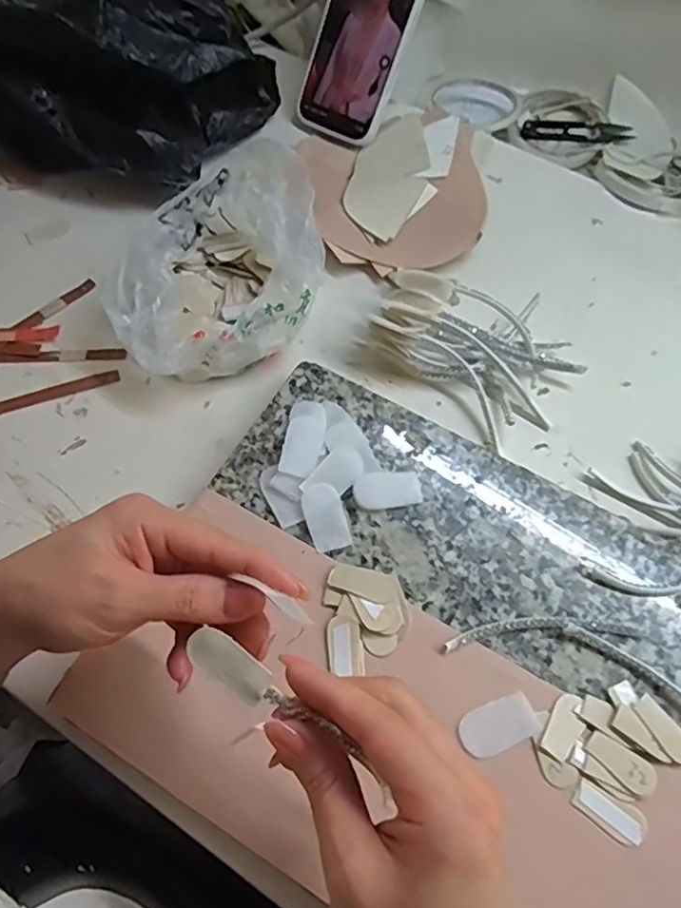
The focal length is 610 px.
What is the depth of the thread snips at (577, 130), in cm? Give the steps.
Edge pixels: (519, 129), (635, 136)
Real size ≈ 10.9 cm
Size in the image = sqrt((635 - 519)^2 + (136 - 129)^2) = 116 px
Distance from the camera = focal length * real size / size in the image = 610 * 10.9 / 116 = 57.3 cm
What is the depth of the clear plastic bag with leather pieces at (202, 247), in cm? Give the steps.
Edge pixels: (125, 351), (313, 193)
Real size ≈ 18.3 cm
Size in the image = sqrt((313 - 125)^2 + (351 - 193)^2) = 246 px
Distance from the camera = focal length * real size / size in the image = 610 * 18.3 / 246 = 45.4 cm
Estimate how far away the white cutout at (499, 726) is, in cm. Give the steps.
Edge pixels: (460, 743), (532, 709)
Real size ≈ 4.4 cm
Size in the image = sqrt((532 - 460)^2 + (743 - 709)^2) = 80 px
Distance from the camera = focal length * real size / size in the image = 610 * 4.4 / 80 = 33.5 cm
